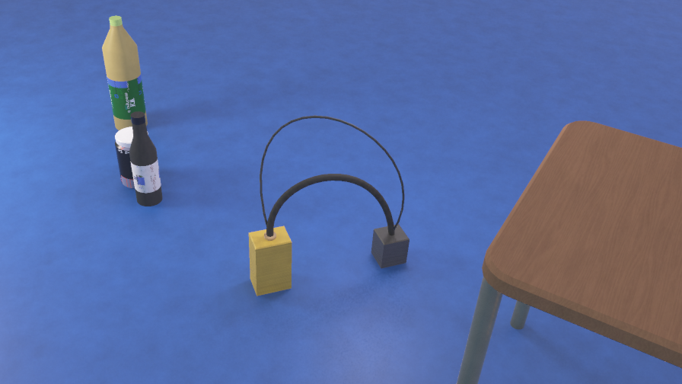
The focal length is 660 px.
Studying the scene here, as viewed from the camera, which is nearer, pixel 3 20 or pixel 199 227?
pixel 199 227

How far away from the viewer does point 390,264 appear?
4.672ft

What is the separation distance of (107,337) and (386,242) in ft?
1.900

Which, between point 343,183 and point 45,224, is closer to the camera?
point 45,224

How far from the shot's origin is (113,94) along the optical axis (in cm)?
175.5

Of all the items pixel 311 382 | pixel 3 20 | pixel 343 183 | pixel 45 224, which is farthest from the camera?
pixel 3 20

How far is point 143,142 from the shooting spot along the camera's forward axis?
146.5 cm

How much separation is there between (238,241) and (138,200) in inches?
11.05

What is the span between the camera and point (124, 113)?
1.781 metres

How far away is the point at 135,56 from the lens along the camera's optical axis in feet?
5.635

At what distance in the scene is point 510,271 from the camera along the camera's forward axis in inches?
29.68

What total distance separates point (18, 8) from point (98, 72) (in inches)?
26.29

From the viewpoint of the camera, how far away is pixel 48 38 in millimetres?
2282

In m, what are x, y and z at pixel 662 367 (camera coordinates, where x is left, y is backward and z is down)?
(-0.610, -1.244, 0.333)

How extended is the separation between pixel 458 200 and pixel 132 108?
906 mm

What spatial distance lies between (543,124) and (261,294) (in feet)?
3.569

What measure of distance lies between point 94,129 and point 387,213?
0.935 meters

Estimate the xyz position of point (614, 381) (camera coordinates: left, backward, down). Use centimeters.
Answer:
(-50.5, -121.2, 34.9)

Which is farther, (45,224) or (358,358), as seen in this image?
(45,224)

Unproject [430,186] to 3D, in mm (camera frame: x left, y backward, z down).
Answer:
(-230, -1686, -15)

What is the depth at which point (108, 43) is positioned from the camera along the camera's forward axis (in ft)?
5.511

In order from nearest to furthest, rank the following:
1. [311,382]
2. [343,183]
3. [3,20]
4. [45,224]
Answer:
[311,382], [45,224], [343,183], [3,20]

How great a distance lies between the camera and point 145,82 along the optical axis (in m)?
2.058
